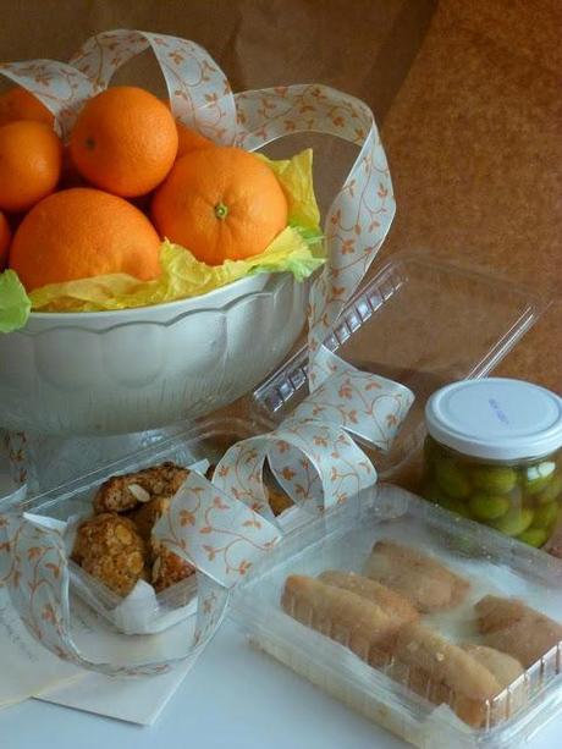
1. please estimate depth for the orange at pixel (83, 240)
Roughly is fine.
approximately 0.89 m
2. Work out how far the pale cookie stick at pixel (341, 617) is from the camera's viewpoint. Roughly is fine.
approximately 0.85 m
3. Give the depth of the clear plastic container at pixel (416, 339) relative to the camera. Roughly is fine.
approximately 1.08 m
